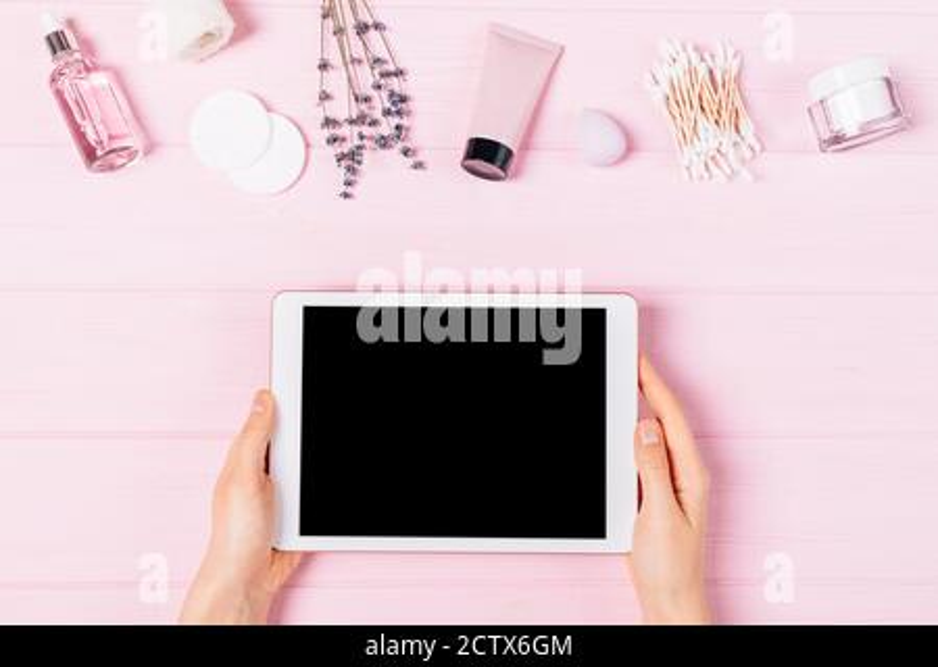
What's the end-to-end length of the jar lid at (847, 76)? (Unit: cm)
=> 5.4 cm
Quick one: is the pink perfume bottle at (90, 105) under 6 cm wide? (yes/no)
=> yes
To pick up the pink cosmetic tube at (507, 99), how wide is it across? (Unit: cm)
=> 4.1 cm
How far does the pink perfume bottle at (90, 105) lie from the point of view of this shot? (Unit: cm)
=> 102.0 cm
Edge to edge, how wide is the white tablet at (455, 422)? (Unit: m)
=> 0.236 m
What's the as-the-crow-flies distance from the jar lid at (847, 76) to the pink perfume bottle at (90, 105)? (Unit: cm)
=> 51.0 cm
